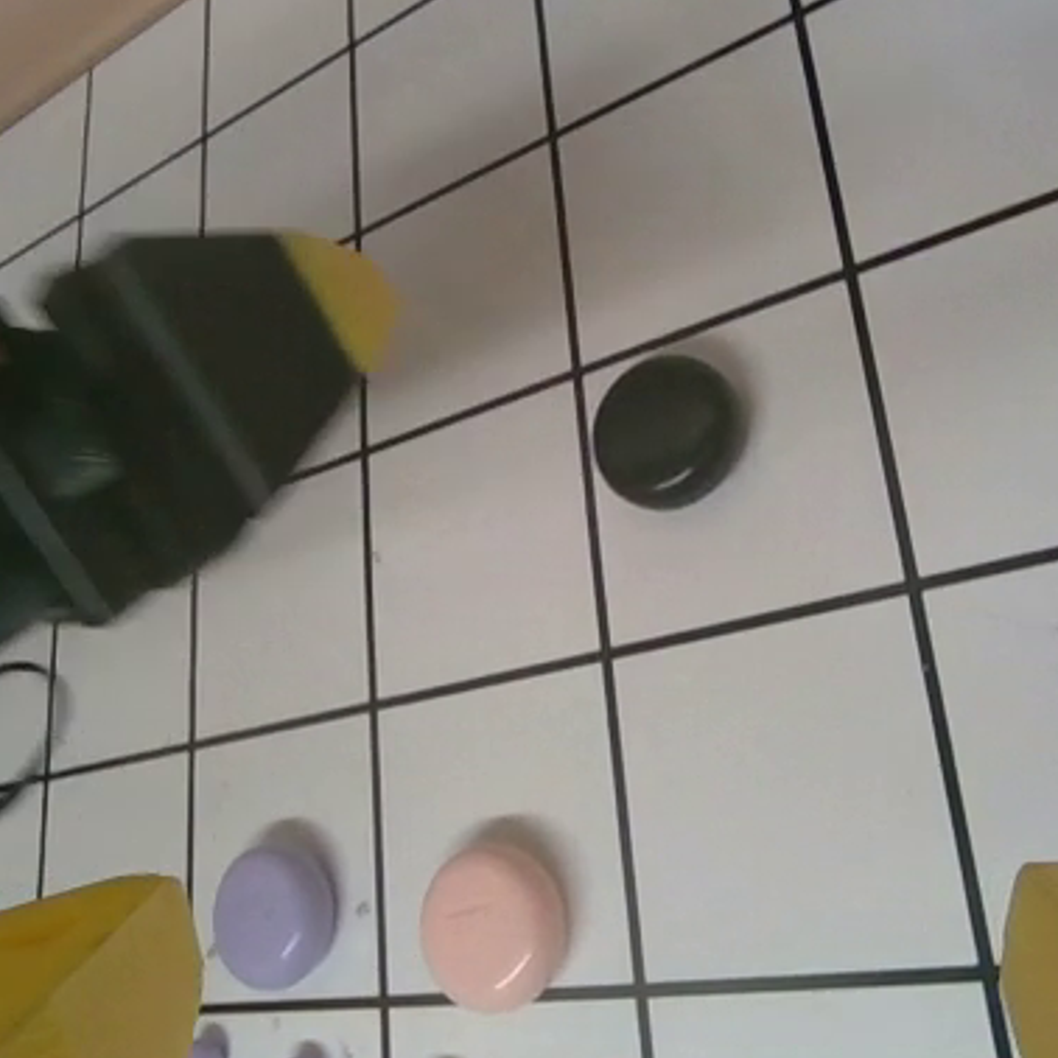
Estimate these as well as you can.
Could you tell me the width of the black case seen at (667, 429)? 1.9 inches
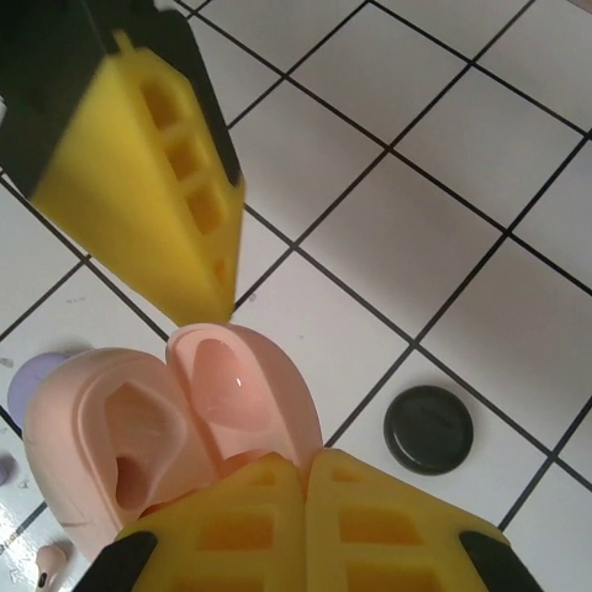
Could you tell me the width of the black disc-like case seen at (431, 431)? 1.9 inches
